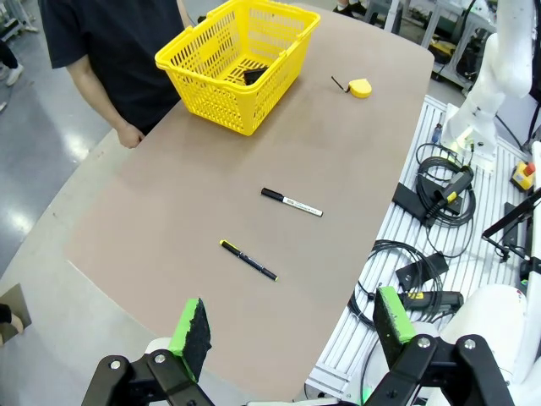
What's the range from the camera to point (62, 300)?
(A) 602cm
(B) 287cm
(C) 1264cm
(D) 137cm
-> D
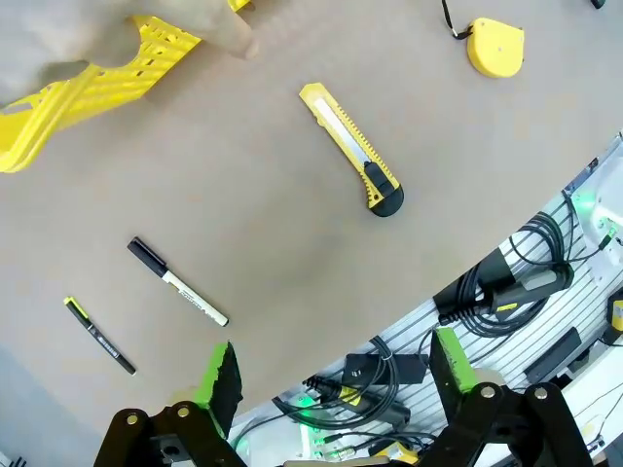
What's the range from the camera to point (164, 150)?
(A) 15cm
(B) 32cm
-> B
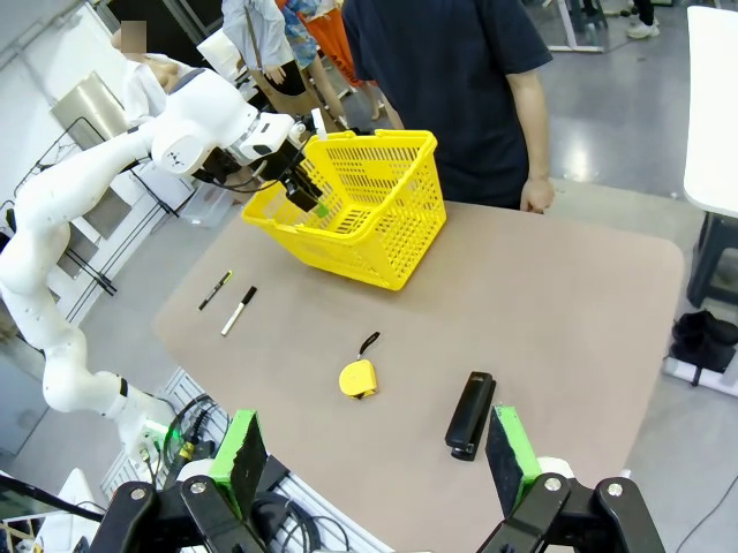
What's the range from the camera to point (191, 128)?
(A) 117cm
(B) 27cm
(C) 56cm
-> C
